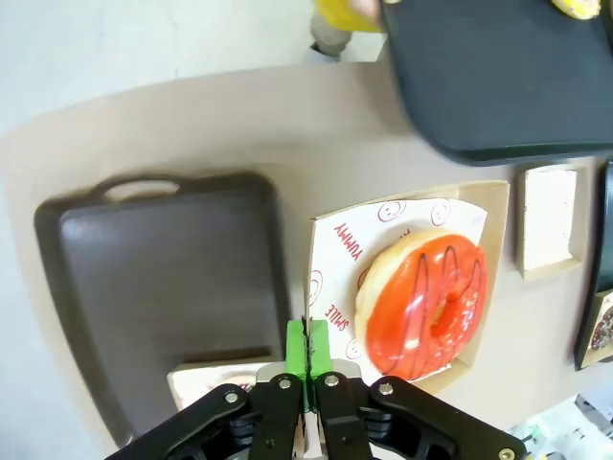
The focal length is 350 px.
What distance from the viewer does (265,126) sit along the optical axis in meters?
0.340

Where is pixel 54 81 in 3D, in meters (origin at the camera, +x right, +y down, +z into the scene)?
(-0.989, -0.600, 1.010)

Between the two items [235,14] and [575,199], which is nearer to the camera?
[575,199]

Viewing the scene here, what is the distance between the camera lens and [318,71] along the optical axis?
333 mm

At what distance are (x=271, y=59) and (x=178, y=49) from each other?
339 millimetres

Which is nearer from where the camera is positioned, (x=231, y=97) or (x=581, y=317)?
(x=231, y=97)

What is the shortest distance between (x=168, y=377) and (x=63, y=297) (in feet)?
0.526

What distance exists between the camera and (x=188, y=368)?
0.365 m

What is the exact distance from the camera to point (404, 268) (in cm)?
14.8

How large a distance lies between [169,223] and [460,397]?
471 millimetres

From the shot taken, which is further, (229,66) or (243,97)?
(229,66)

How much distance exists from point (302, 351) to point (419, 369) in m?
0.085

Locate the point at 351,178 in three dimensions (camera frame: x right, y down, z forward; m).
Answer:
(0.047, -0.059, 0.360)

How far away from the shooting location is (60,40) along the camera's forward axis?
970 millimetres

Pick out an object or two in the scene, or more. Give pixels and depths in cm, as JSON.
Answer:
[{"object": "bench", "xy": [191, 125], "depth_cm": 33.2}, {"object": "shallow cardboard box", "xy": [493, 206], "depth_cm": 17.8}]

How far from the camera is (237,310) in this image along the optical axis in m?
0.378

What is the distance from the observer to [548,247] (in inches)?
15.96

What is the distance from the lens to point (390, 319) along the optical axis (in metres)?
0.151
